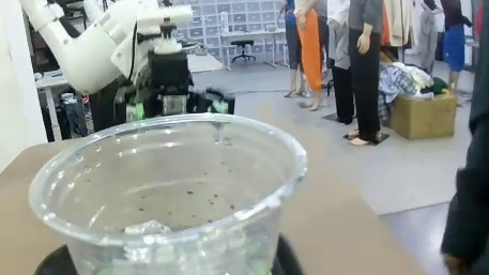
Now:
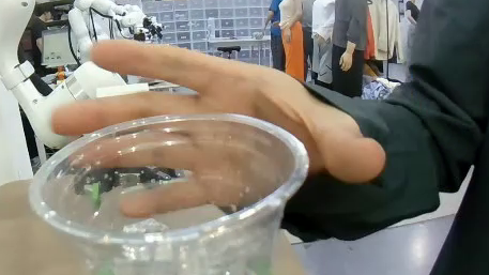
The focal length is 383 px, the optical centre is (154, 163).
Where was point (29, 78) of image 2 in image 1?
[58, 19]
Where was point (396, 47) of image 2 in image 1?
[411, 33]
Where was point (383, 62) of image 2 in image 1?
[398, 48]
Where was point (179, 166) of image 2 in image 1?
moved
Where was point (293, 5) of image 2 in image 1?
out of view
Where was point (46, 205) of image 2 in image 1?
on the gripper
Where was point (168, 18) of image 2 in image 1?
hidden
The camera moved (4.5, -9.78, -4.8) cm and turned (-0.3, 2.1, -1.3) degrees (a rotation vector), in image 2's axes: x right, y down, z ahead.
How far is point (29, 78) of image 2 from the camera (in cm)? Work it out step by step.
In image 1: (58, 19)
Lens distortion: too large to triangulate
Estimated depth: about 64.0 cm
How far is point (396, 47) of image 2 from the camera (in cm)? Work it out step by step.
In image 1: (411, 33)
Lens distortion: too large to triangulate
Estimated depth: about 364.3 cm
